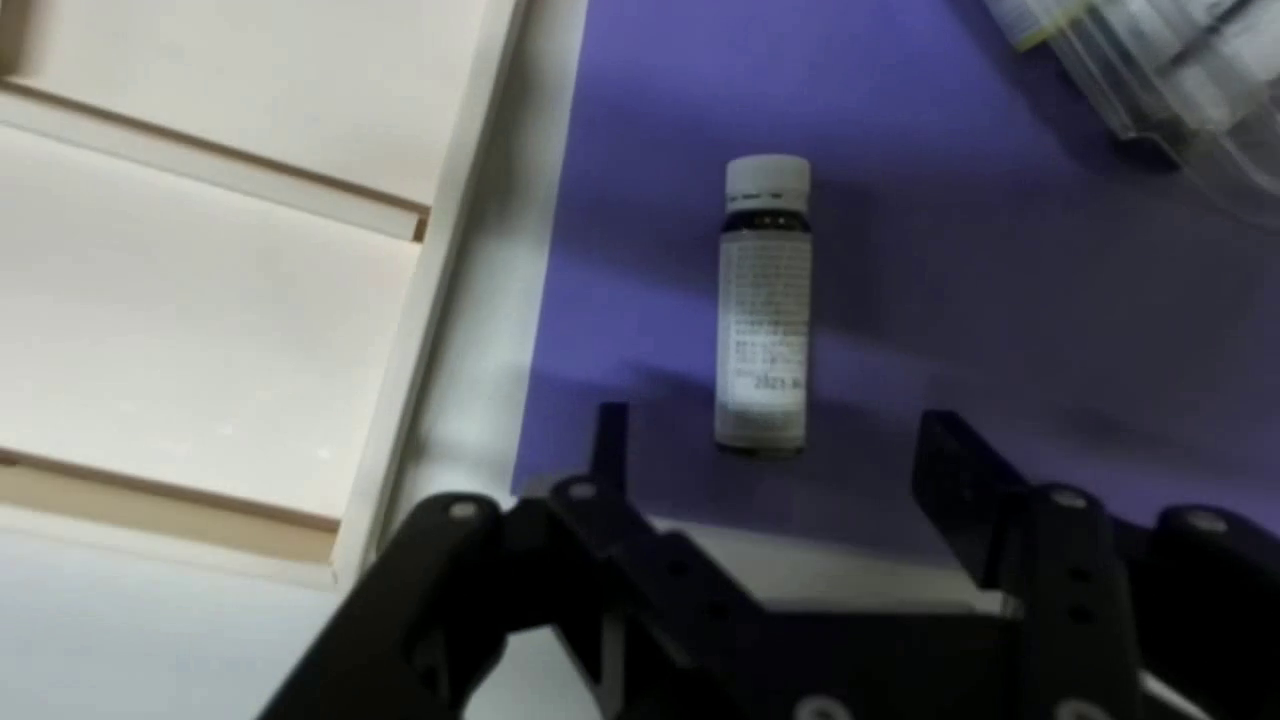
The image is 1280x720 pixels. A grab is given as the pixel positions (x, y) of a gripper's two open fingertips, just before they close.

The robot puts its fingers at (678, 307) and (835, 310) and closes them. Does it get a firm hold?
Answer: Yes

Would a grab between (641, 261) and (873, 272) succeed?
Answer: Yes

